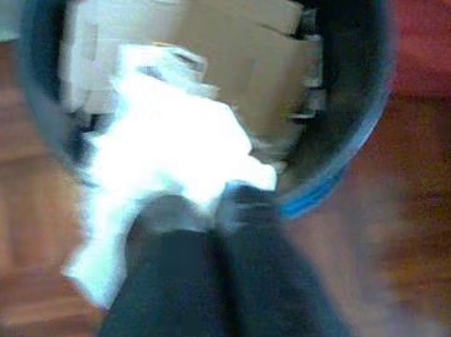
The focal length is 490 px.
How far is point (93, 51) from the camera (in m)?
0.456
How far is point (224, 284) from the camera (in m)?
0.066
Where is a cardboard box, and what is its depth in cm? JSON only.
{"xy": [130, 0], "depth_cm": 45.6}
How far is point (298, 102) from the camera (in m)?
0.453
